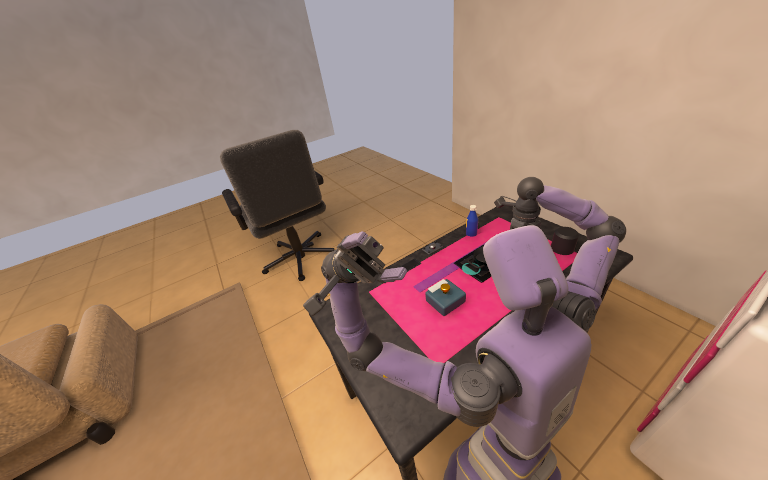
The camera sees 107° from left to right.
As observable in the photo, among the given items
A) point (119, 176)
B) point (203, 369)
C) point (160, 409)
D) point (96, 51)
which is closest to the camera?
point (160, 409)

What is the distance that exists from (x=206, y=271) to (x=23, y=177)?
3.732 metres

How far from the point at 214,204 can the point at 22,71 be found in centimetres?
276.6

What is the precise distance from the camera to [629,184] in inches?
72.67

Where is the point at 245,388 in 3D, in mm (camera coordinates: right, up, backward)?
(-882, -945, -1832)

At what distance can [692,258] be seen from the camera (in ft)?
5.697

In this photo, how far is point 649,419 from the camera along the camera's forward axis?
1237 mm

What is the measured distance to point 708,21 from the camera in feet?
4.336

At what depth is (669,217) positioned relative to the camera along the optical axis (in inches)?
68.73

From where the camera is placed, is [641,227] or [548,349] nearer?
[548,349]

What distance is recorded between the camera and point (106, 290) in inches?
113.74

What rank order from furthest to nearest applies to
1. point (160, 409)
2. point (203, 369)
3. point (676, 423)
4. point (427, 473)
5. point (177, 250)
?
point (177, 250), point (203, 369), point (160, 409), point (427, 473), point (676, 423)

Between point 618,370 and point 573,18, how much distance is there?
208.9 cm

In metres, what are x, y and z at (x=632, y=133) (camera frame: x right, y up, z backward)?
(1.488, 0.638, -1.724)

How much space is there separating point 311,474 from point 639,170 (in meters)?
2.536

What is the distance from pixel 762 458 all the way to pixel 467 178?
2527mm

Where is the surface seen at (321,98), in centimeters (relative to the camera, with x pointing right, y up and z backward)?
(-127.3, 288.2, -586.3)

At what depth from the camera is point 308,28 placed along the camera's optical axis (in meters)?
5.211

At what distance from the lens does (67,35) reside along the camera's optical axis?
3769mm

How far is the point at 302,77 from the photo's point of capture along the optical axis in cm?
550.4

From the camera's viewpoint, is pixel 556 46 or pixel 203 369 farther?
pixel 203 369

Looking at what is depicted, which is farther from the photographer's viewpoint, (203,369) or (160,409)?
(203,369)

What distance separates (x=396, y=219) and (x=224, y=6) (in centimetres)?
446.4
